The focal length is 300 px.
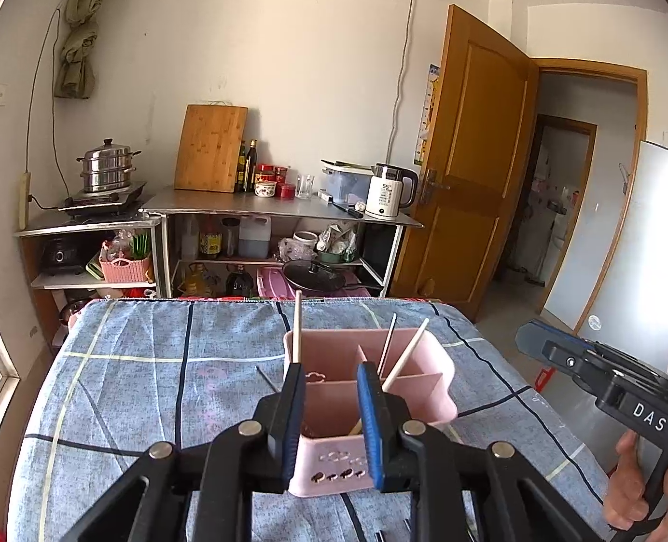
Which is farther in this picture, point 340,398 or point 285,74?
point 285,74

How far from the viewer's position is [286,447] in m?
0.074

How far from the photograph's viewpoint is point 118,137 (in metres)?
1.093

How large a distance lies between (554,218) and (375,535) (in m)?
4.253

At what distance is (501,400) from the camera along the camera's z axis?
387mm

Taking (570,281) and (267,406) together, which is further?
(570,281)

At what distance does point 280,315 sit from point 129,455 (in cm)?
33.8

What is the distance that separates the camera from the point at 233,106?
48.27 inches

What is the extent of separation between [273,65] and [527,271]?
3639mm

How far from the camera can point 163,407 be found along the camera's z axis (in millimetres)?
281

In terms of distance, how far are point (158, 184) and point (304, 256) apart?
86.4 cm

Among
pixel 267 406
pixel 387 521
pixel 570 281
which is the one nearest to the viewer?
pixel 267 406

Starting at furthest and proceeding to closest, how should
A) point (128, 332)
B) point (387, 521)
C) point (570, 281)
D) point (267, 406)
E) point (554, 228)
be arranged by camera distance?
point (554, 228) → point (570, 281) → point (128, 332) → point (387, 521) → point (267, 406)

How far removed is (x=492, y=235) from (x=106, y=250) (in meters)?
2.062

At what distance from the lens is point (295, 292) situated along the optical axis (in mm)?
1372

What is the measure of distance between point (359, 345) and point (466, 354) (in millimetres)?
315

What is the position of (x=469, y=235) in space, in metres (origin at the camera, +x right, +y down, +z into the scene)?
(0.795, -0.219, 1.619)

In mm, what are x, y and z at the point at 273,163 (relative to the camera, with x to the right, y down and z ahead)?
(-307, -559, 1450)

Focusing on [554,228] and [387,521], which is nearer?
[387,521]

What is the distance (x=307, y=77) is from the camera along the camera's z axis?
130.4 cm

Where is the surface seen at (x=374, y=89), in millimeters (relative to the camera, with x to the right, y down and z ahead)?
(228, -1016, 1428)

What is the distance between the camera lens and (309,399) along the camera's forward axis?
22.5 centimetres

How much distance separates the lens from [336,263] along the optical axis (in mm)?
1586
